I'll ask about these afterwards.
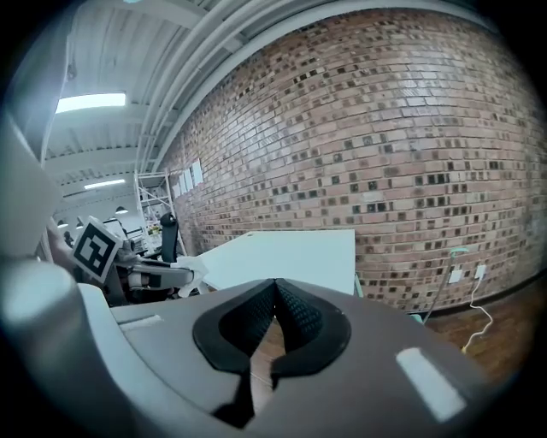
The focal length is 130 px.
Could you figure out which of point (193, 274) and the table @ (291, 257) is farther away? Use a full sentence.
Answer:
Out of point (193, 274) and the table @ (291, 257), the one further from the camera is the table @ (291, 257).
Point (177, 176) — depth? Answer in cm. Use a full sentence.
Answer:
The depth of point (177, 176) is 183.4 cm.
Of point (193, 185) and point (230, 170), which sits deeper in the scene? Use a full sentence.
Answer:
Depth comparison of point (193, 185) and point (230, 170): the farther is point (193, 185).
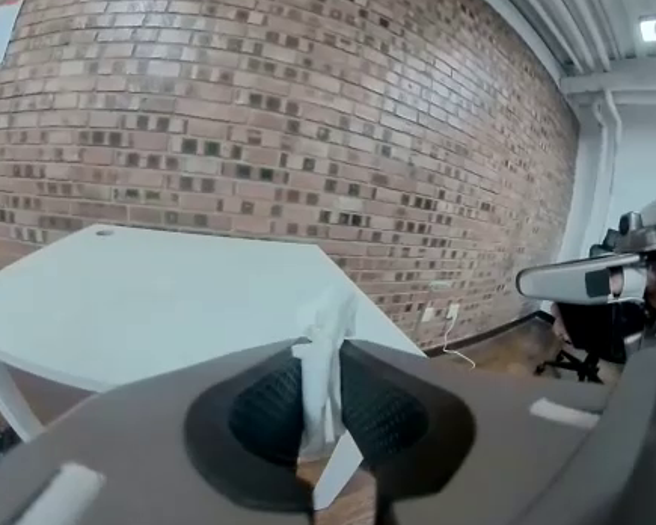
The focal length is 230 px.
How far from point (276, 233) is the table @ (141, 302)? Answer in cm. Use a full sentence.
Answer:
Taking depth into account, the table @ (141, 302) and point (276, 233) are 52.9 cm apart.
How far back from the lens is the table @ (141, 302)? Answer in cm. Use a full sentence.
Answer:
From the lens, the table @ (141, 302) is about 32.0 cm away.
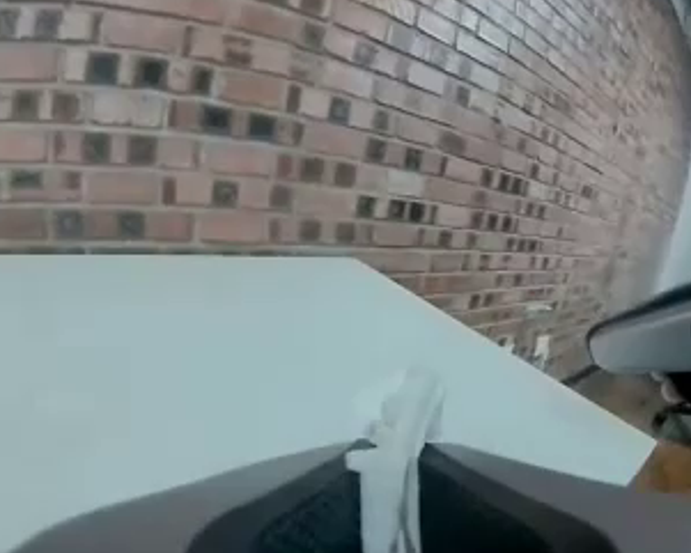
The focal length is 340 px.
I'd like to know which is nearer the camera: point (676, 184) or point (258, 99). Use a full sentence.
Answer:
Between point (676, 184) and point (258, 99), the one that comes first in depth is point (258, 99).
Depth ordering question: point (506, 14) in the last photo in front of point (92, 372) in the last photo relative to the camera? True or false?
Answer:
False.
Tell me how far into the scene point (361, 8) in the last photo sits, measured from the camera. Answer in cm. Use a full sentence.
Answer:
Point (361, 8) in the last photo appears at a camera distance of 56.6 cm.
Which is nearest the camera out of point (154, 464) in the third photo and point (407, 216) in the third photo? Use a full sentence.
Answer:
In the depth comparison of point (154, 464) in the third photo and point (407, 216) in the third photo, the closer one is point (154, 464) in the third photo.
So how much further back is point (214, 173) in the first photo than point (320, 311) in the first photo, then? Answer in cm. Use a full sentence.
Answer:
The camera's distance to point (214, 173) in the first photo is greater than its distance to point (320, 311) in the first photo by 118.5 cm.
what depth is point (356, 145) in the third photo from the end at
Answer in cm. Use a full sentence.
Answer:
Point (356, 145) in the third photo from the end is at a depth of 57.0 cm.
